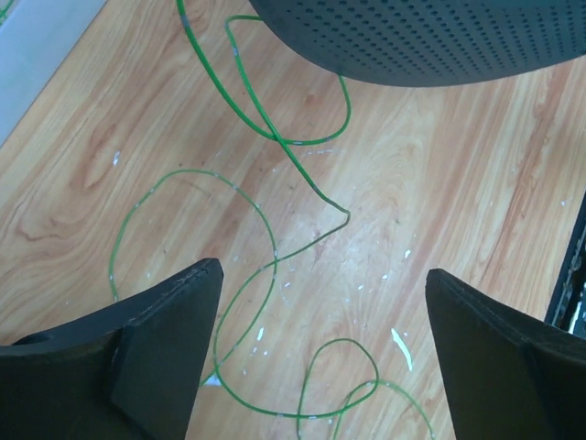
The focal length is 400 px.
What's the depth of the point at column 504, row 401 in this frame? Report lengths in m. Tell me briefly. Around 0.080 m.
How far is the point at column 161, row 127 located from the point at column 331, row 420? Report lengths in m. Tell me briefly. Around 0.235 m.
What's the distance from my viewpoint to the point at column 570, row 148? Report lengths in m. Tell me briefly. Maybe 0.350 m.
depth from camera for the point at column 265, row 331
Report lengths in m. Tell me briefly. About 0.273 m from the camera.
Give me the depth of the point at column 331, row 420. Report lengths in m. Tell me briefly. 0.272 m.
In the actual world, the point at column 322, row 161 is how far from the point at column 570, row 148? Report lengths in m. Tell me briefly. 0.244 m
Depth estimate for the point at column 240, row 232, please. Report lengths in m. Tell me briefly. Depth: 0.281 m.
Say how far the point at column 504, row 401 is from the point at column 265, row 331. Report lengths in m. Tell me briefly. Close to 0.207 m.
